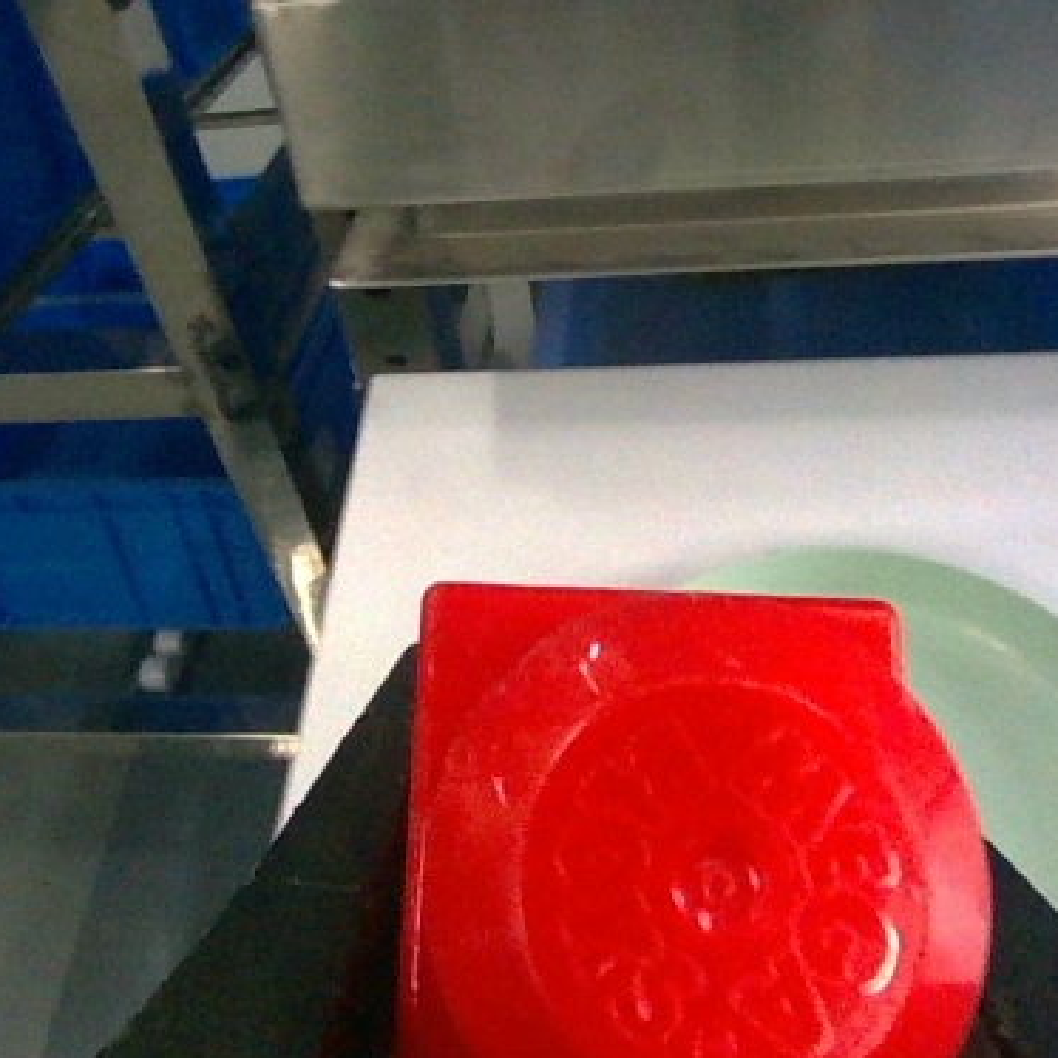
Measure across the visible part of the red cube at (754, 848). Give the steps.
Actual size ≈ 3.4 cm
Edges: (409, 835), (984, 857)
Apparent size = √((984 − 409)² + (857 − 835)²) = 575 px
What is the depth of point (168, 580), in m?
0.956
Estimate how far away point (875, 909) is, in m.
0.060
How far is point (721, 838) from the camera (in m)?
0.061
